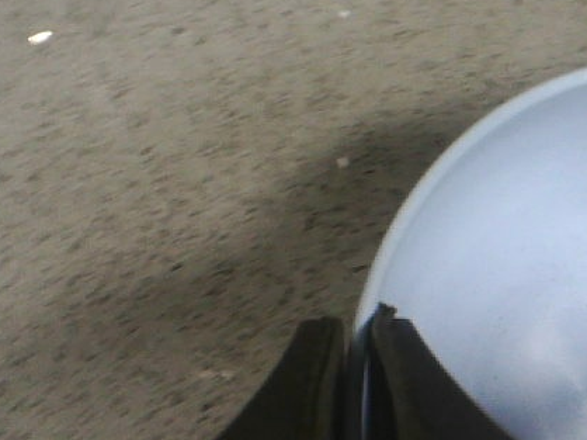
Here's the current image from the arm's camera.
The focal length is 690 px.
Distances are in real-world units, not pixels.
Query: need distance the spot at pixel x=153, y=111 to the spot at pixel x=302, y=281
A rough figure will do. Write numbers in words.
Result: eighty-two millimetres
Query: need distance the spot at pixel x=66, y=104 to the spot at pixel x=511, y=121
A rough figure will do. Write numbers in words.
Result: one hundred seventy-two millimetres
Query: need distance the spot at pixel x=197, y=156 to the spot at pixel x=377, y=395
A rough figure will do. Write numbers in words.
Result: one hundred sixty millimetres
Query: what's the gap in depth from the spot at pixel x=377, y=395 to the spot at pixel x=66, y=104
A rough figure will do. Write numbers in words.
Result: one hundred forty-seven millimetres
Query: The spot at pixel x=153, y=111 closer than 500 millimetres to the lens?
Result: yes
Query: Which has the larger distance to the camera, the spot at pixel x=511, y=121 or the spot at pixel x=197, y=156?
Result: the spot at pixel x=197, y=156
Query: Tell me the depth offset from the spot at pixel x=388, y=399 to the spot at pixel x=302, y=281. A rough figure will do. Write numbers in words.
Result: one hundred forty-eight millimetres
